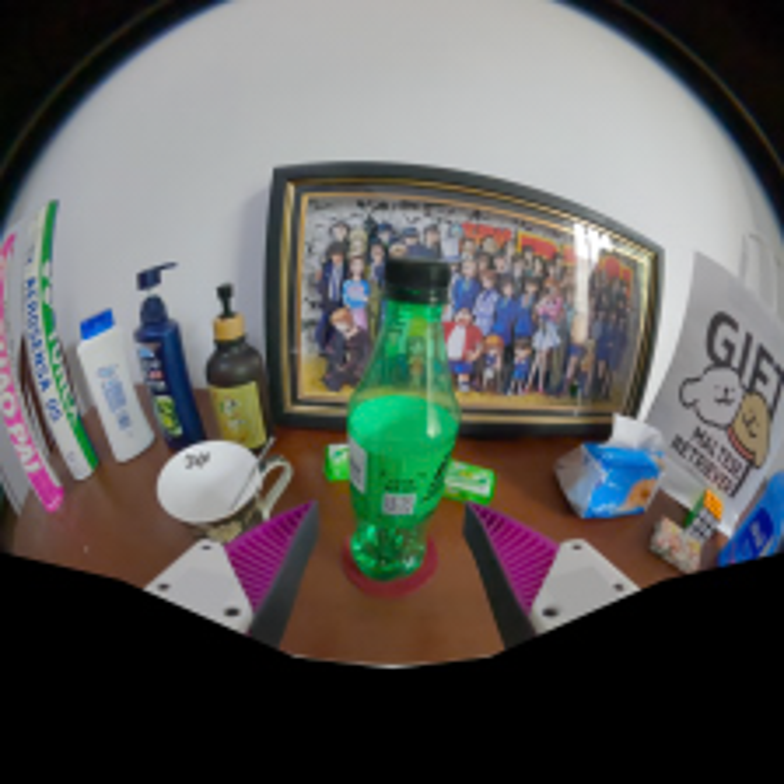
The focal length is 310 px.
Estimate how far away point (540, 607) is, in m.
0.063
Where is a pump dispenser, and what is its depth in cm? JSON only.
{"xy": [236, 369], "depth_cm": 30.3}
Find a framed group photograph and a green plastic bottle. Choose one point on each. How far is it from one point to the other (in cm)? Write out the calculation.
Framed group photograph: pixel (551, 313), depth: about 37.6 cm
Green plastic bottle: pixel (404, 411), depth: about 14.7 cm
Offset across the image: about 24.5 cm
Depth offset = 37.6 - 14.7 = 22.9 cm
Straight-line distance = sqrt(offset across the image^2 + depth offset^2) = sqrt(24.5^2 + 22.9^2) = 33.5 cm
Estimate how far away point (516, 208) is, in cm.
32.2
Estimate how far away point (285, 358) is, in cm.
38.1
